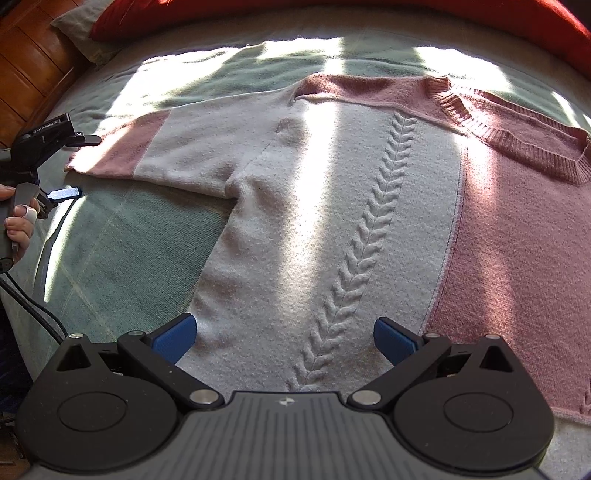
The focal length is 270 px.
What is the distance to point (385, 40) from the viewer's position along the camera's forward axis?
0.284 metres

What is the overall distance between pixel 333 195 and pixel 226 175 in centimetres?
9.3

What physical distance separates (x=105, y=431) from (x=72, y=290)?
302 millimetres

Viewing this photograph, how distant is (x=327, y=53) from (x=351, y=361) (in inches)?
14.24

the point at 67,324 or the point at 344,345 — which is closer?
the point at 344,345

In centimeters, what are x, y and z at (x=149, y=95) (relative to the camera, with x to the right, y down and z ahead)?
(-23.8, -27.2, 37.4)

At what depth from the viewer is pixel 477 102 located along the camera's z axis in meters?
0.199

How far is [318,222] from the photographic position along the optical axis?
19.1 centimetres

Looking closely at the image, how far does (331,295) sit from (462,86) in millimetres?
266

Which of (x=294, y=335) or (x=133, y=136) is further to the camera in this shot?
(x=133, y=136)

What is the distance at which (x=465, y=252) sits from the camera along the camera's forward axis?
15.6 cm

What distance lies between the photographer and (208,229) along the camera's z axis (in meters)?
0.220

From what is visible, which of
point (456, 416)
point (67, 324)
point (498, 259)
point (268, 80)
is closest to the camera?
point (456, 416)

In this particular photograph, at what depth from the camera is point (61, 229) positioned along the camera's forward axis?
0.299m

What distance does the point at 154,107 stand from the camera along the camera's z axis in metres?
0.348

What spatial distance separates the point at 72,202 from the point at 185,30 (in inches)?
20.52

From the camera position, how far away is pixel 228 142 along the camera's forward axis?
0.824 feet

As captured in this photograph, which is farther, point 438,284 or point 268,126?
point 268,126

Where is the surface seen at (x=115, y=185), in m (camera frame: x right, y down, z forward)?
(-0.214, -0.085, 0.289)

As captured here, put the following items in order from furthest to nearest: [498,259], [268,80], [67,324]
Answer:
[268,80] → [67,324] → [498,259]

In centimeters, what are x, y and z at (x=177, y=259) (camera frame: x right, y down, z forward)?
(-9.2, 0.5, 22.0)

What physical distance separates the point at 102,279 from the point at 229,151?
185 mm

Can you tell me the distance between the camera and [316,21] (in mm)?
345
